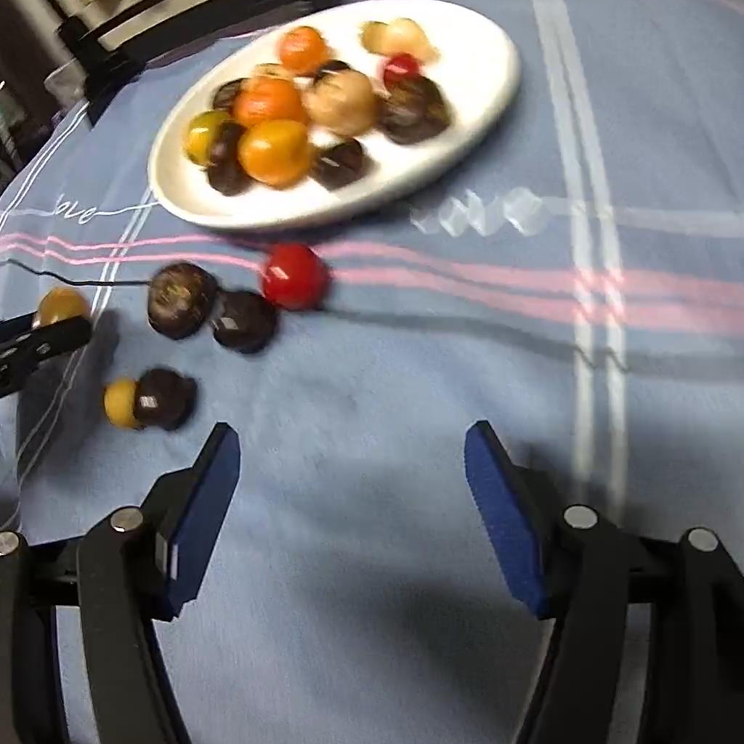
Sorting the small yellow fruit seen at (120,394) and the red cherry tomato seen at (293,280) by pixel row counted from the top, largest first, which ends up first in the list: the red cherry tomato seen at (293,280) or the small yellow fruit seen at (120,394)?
The small yellow fruit
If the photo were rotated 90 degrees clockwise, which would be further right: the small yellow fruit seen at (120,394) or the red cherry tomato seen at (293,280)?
The red cherry tomato
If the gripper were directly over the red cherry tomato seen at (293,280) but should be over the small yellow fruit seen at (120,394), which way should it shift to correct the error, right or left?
Left
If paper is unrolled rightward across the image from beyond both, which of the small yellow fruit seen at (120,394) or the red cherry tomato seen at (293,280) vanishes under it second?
The red cherry tomato
